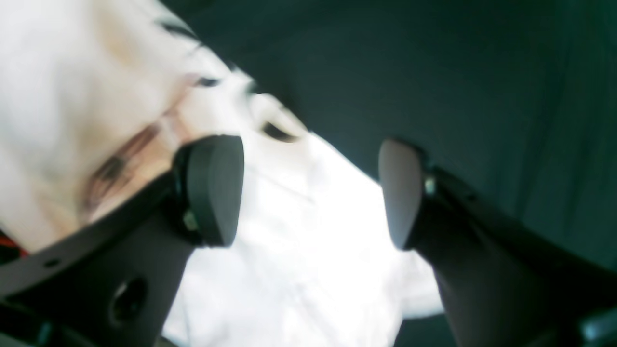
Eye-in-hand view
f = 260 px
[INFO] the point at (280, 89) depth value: 21 cm.
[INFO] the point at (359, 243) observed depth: 24 cm.
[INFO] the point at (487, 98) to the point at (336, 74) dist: 13 cm.
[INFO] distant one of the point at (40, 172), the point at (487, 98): The point at (487, 98).
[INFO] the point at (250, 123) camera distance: 21 cm.
